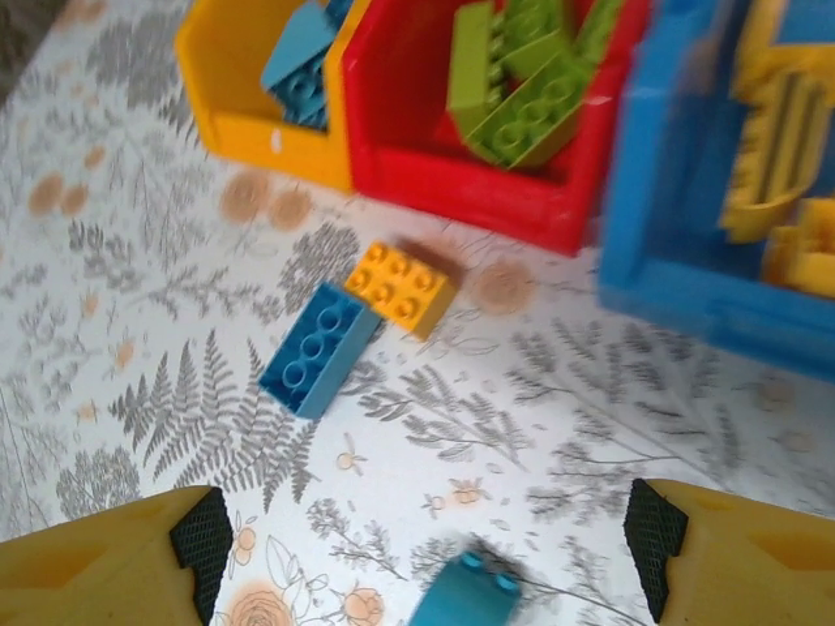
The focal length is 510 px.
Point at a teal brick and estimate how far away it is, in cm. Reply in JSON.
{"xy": [469, 588], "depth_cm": 19.6}
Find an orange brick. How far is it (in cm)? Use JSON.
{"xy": [402, 288], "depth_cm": 24.9}
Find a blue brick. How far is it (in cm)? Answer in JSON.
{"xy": [316, 350], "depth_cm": 26.2}
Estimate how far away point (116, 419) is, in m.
0.317
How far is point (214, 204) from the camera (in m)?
0.343
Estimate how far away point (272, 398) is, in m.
0.280
